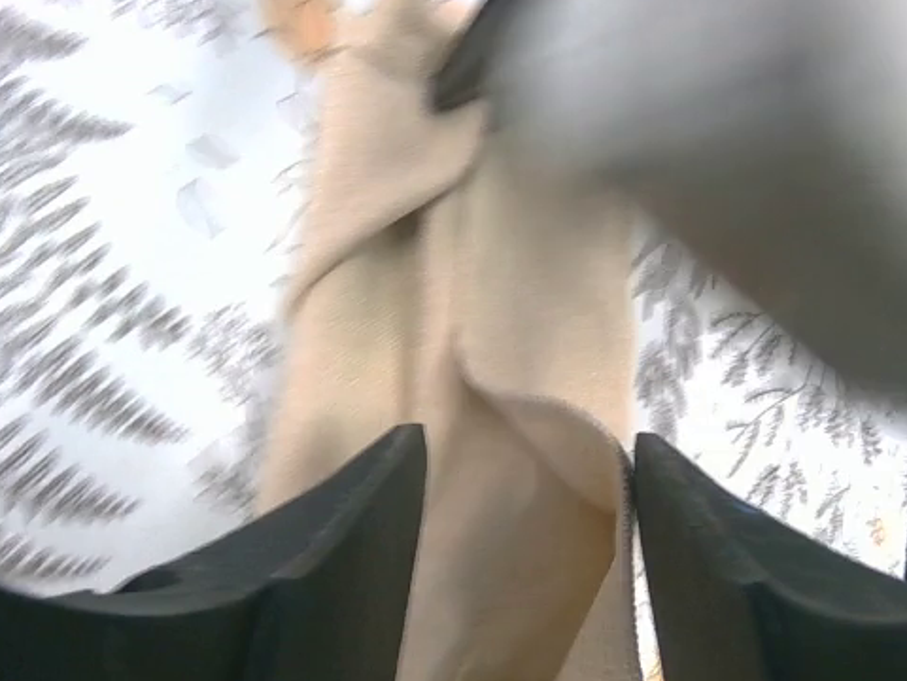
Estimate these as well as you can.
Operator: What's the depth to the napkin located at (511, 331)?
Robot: around 19.0 cm
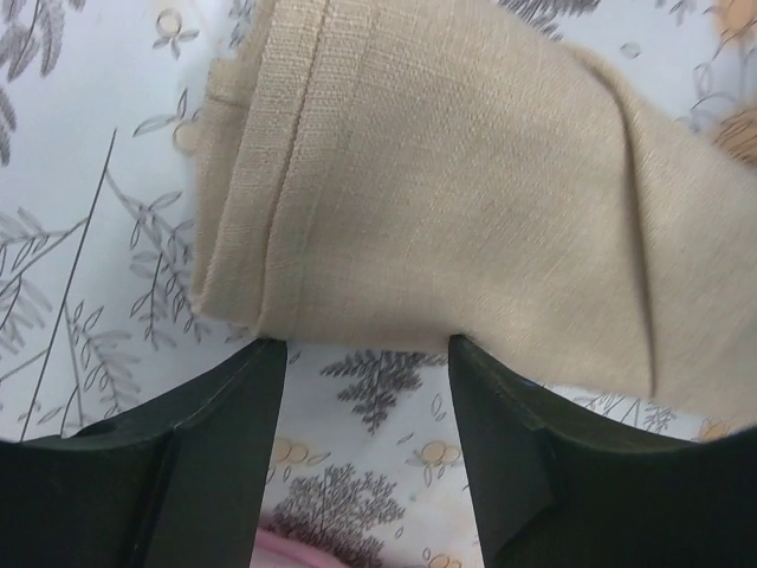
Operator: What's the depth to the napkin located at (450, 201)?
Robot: around 13.3 cm
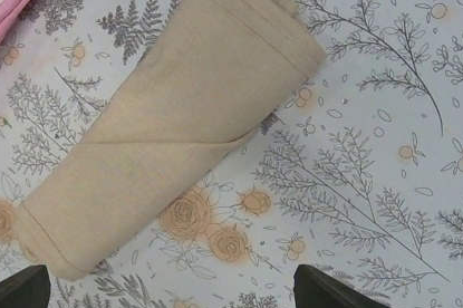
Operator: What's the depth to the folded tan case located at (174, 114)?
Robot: around 31.1 cm
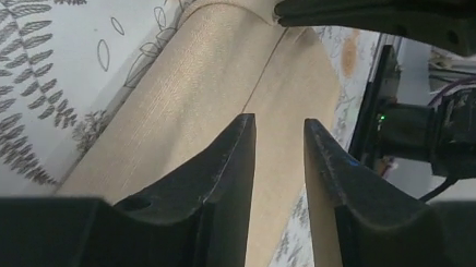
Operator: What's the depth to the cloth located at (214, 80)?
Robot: around 21.4 cm
